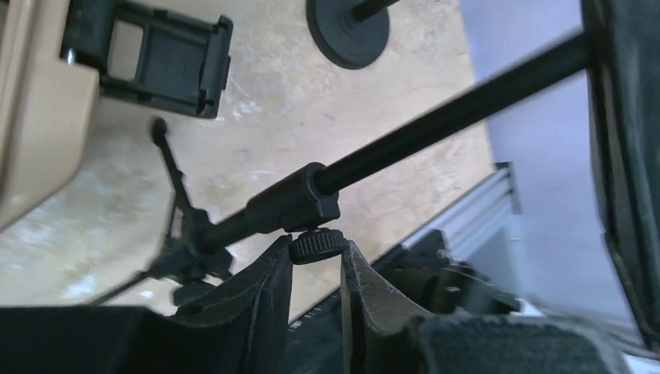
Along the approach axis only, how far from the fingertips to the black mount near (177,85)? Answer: About 2.9 inches.
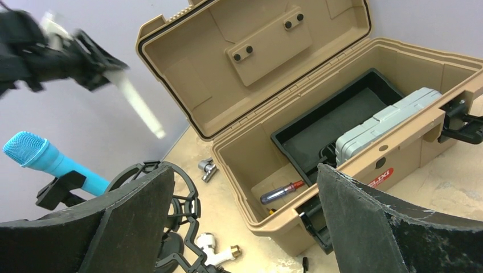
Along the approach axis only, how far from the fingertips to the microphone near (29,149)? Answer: About 6.0 inches.
